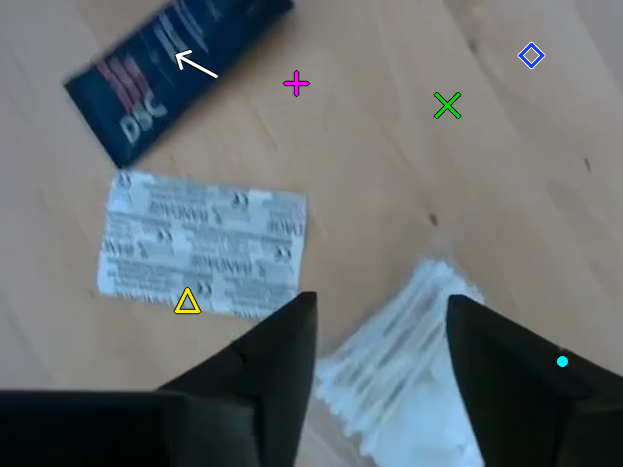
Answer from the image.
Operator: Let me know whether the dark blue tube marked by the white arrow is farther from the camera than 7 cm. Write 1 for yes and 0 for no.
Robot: 1
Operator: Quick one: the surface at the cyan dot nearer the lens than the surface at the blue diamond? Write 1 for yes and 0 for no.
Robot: 1
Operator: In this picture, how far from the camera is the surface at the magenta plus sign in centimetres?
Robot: roughly 18.5 cm
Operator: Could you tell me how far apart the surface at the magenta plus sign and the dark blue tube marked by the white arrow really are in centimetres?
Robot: roughly 4.9 cm
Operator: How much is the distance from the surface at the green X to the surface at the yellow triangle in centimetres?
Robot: roughly 14.2 cm
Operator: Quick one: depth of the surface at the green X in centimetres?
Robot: roughly 17.8 cm
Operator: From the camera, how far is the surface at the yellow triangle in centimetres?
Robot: roughly 19.0 cm
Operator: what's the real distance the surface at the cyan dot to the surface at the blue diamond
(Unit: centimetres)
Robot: roughly 15.5 cm
